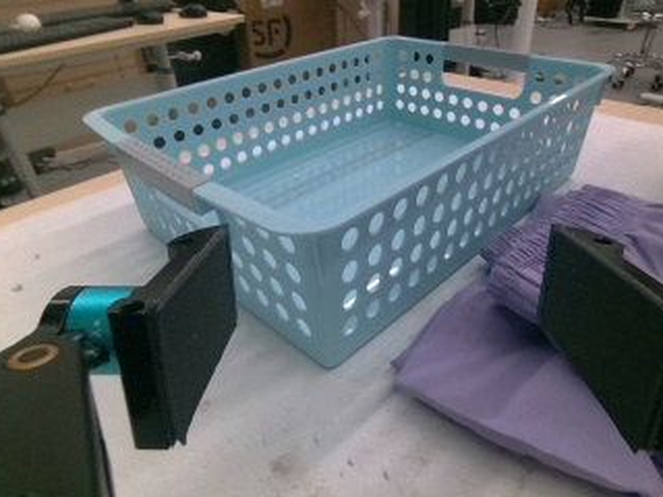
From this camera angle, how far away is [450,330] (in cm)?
20.4

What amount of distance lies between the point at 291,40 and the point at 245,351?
8.101 ft

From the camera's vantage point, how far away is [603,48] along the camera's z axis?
312.2 cm

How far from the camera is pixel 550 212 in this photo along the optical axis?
292mm

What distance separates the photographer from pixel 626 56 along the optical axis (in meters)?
2.829

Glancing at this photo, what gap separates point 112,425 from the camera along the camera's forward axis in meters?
0.193

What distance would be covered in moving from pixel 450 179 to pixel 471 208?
4.0 cm

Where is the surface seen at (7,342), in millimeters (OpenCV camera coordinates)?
(-168, 49, 238)

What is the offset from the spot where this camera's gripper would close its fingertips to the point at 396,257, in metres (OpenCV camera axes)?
(0.016, 0.002, 0.092)

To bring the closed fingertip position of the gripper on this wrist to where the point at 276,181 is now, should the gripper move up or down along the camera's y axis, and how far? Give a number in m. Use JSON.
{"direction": "up", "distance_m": 0.057}

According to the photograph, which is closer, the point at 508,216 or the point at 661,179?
the point at 508,216

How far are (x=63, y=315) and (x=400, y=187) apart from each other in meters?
0.131

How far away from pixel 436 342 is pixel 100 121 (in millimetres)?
226

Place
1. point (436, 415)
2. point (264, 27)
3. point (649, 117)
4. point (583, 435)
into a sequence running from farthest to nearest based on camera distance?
point (264, 27) → point (649, 117) → point (436, 415) → point (583, 435)

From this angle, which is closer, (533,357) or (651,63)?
(533,357)

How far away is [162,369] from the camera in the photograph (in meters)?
0.069

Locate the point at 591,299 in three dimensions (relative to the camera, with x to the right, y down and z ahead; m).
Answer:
(0.050, 0.010, 0.084)

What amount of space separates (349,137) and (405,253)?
0.828 ft

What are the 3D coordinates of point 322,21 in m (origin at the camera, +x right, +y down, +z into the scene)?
(-0.048, -1.224, 2.420)

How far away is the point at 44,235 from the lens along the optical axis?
0.326 m

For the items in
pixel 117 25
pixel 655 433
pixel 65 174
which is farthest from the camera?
pixel 65 174

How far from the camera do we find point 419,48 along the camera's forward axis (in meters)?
0.410

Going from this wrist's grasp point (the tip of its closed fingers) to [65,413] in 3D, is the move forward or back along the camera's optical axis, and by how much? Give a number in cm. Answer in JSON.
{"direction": "back", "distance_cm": 6.0}

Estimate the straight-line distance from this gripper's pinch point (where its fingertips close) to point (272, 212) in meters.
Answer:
0.067

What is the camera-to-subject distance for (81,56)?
1.225 meters

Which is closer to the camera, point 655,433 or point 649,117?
point 655,433

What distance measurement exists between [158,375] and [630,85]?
3436 mm
